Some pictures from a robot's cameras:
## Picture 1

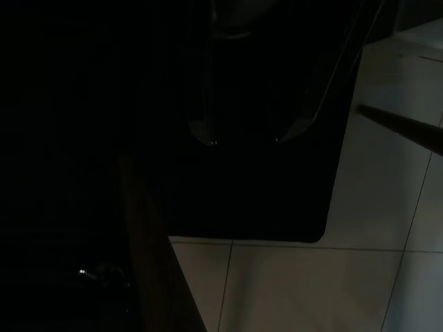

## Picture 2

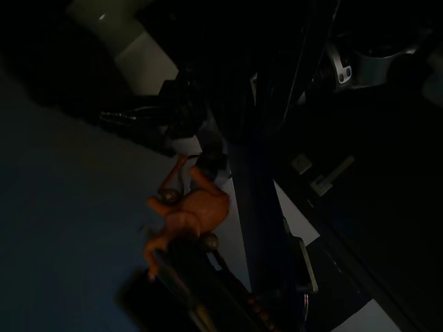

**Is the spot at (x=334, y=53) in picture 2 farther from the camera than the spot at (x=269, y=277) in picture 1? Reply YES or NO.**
NO

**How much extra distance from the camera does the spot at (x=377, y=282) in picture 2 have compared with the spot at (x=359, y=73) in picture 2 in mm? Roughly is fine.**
562

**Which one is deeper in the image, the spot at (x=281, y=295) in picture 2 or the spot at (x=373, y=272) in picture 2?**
spot at (x=373, y=272) in picture 2

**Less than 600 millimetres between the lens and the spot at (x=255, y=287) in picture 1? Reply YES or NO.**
NO

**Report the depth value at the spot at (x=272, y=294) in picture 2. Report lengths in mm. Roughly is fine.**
87

